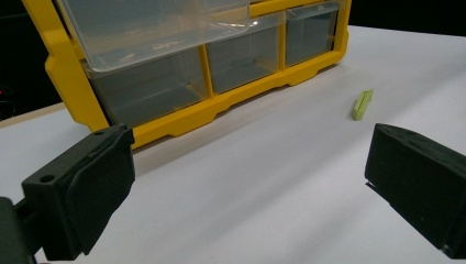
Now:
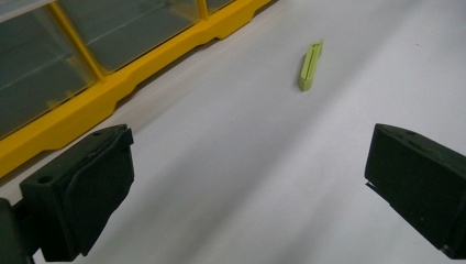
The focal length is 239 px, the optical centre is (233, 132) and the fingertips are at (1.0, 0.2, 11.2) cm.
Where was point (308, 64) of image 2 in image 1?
[360, 102]
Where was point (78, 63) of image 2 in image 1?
[201, 84]
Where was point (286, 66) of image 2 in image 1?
[342, 105]
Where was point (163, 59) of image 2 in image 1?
[251, 92]
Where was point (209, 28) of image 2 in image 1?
[284, 75]
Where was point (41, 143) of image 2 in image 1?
[166, 130]
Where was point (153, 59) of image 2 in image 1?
[245, 90]
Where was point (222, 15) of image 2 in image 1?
[294, 69]
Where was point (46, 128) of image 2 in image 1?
[173, 120]
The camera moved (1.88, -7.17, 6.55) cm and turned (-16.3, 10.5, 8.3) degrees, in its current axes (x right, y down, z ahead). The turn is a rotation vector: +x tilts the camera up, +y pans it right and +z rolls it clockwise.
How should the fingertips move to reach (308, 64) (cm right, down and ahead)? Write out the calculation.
Same point in image 1: (360, 102)
Lens distortion: small
Corrected for the turn = (360, 102) rotated by (16.3, -10.5, -8.3) degrees = (306, 18)
Parallax in y = 18 − 64 = -46 px
Pixels from centre = 18 − 132 = -114 px
Depth = (focal length × move down − pixels from centre × move ahead) ÷ parallax = (239 × (-7.17) − (-114) × 6.55) ÷ (-46) = (-1713.63 − (-746.7)) ÷ (-46) = -966.93 ÷ (-46) = 21.0 cm
Right of the camera = (x − centre x) × depth ÷ focal length = (308 − 233) × 21.0 ÷ 239 = 6.6 cm
Down from the camera = (y − centre y) × depth ÷ focal length = (64 − 132) × 21.0 ÷ 239 = -6.0 cm
From the fingertips = (right, down, depth) − fingertips = (6.6, -6.0, 21.0) − (1.0, 0.2, 11.2) = (5.6, -6.2, 9.8) cm
If I closed now, would that point be between the fingertips? no
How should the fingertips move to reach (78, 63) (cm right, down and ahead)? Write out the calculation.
Same point in image 1: (201, 84)
Lens distortion: small
Corrected for the turn = (201, 84) rotated by (16.3, -10.5, -8.3) degrees = (135, 12)
Parallax in x = 135 − 78 = 57 px
Pixels from centre = 135 − 233 = -98 px
Depth = (focal length × move right − pixels from centre × move ahead) ÷ parallax = (239 × 1.88 − (-98) × 6.55) ÷ 57 = (449.32 − (-641.9)) ÷ 57 = 1091.22 ÷ 57 = 19.1 cm
Right of the camera = (x − centre x) × depth ÷ focal length = (78 − 233) × 19.1 ÷ 239 = -12.4 cm
Down from the camera = (y − centre y) × depth ÷ focal length = (63 − 132) × 19.1 ÷ 239 = -5.5 cm
From the fingertips = (right, down, depth) − fingertips = (-12.4, -5.5, 19.1) − (1.0, 0.2, 11.2) = (-13.4, -5.7, 7.9) cm
If I closed now, would that point be between the fingertips? no
